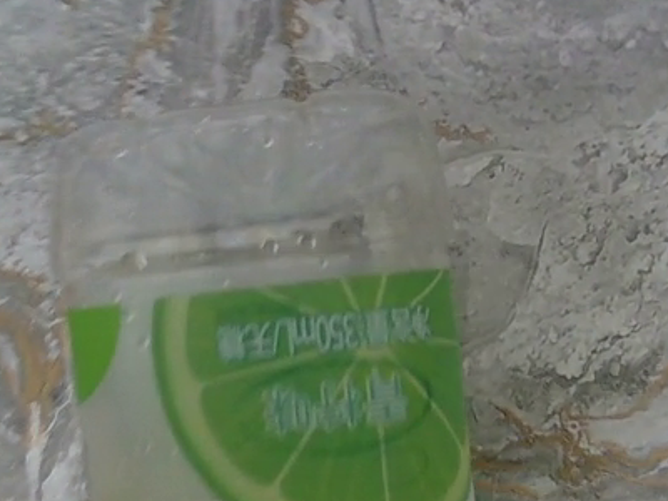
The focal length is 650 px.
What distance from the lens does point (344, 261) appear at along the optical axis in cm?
8.1

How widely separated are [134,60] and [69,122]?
0.019 metres

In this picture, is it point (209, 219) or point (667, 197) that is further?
point (667, 197)

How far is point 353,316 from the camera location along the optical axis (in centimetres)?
7.9

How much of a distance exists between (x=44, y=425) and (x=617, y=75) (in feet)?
0.464

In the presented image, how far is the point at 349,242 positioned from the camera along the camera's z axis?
3.20 inches

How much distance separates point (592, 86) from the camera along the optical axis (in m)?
0.134

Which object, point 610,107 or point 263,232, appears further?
point 610,107

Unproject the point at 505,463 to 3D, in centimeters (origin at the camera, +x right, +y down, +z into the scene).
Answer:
(3.6, 4.4, 13.1)

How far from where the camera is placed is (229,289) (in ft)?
0.266

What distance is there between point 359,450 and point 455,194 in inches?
2.80

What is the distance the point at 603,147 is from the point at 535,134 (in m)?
0.014

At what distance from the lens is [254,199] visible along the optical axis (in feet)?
0.275

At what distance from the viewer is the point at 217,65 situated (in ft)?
0.464

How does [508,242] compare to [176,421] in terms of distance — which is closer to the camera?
[176,421]

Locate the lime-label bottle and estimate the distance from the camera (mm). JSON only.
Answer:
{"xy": [281, 455], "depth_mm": 78}

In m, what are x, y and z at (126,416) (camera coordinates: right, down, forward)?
(-0.026, 0.021, 0.081)

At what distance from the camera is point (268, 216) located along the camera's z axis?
0.272 feet
